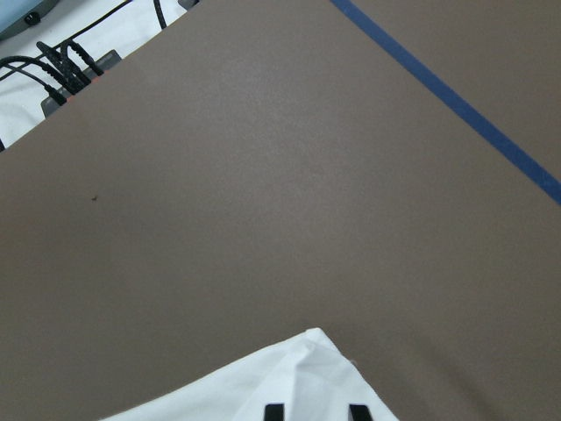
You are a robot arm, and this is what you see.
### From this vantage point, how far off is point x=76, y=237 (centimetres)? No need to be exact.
About 26 cm from the camera.

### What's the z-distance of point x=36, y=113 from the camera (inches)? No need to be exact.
Close to 16 in.

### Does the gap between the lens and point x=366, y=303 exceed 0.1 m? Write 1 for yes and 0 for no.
1

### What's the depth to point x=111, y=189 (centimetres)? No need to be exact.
About 27 cm from the camera.

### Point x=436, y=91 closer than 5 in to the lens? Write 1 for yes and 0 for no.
0

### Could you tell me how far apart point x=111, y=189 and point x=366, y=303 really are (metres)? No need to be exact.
Roughly 0.18 m in a straight line.

